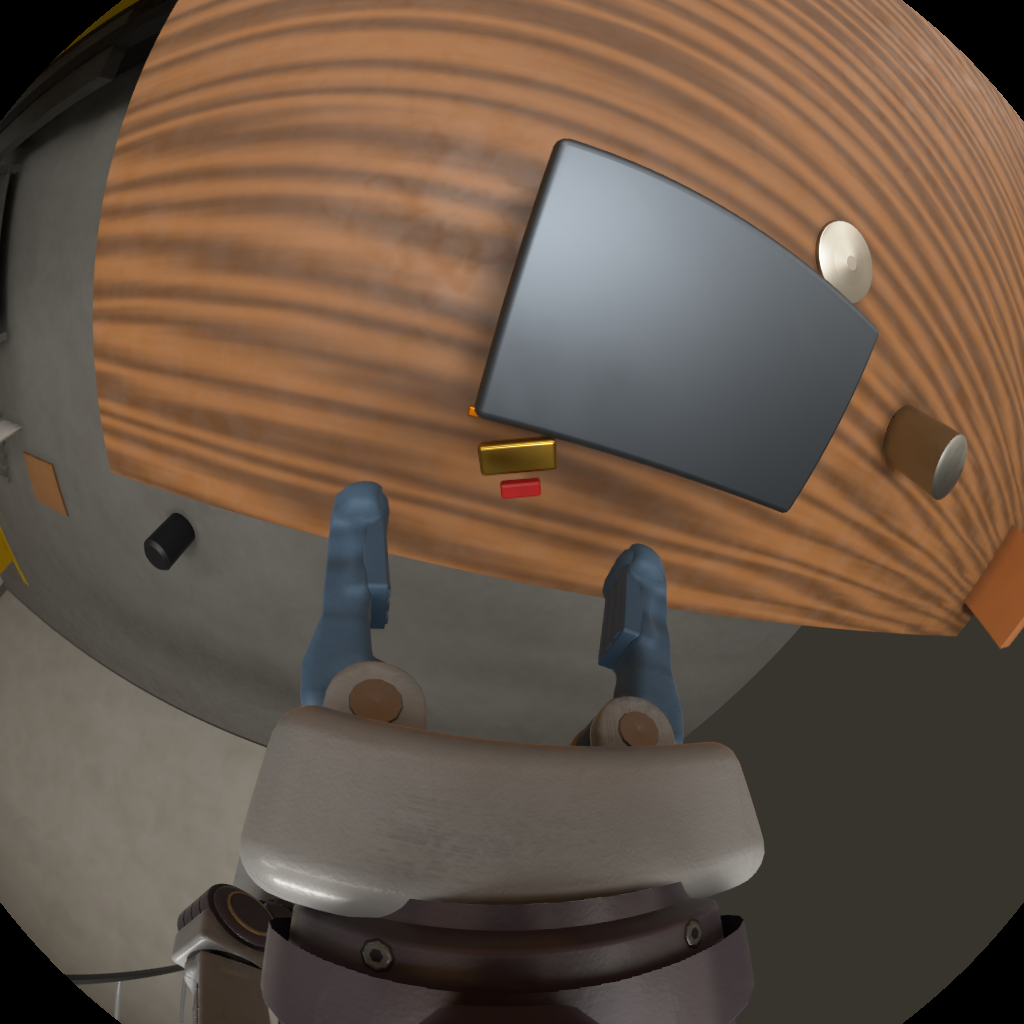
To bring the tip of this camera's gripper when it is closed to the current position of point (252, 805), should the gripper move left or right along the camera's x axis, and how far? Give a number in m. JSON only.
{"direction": "left", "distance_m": 0.027}

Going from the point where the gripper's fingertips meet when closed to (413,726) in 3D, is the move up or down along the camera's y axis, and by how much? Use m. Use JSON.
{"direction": "down", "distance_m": 0.026}

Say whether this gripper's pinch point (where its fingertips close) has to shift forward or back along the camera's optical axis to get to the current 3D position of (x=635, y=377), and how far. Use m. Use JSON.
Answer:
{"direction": "forward", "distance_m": 0.090}

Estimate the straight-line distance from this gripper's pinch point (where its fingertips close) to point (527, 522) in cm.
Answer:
27.2

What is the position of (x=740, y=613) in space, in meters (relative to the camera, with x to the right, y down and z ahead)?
(0.334, 0.148, 0.487)

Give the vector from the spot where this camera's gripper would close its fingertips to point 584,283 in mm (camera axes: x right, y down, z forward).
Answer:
(42, -133, 60)

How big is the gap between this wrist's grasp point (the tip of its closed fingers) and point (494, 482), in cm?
25.0

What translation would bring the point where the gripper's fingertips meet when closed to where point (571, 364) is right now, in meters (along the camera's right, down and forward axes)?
(0.037, -0.094, 0.087)

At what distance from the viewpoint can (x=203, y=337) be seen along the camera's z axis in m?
0.272

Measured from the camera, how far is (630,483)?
1.217ft

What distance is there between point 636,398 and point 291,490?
34.8 cm

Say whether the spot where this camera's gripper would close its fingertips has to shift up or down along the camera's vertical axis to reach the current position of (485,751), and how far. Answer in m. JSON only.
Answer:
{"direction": "down", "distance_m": 0.021}

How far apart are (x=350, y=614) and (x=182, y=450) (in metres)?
0.449

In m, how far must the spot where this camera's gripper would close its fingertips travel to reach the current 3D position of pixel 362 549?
0.047

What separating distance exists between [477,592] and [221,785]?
3.598m

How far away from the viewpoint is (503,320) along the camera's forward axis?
0.646 ft

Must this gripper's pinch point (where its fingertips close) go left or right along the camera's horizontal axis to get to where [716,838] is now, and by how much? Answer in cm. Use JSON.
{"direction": "right", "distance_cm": 3.1}

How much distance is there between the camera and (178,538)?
1.317 meters

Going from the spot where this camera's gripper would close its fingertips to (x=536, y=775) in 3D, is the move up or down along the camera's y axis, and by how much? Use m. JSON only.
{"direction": "down", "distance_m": 0.024}

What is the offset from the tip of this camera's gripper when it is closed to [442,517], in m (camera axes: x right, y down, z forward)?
(-0.068, -0.004, 0.267)
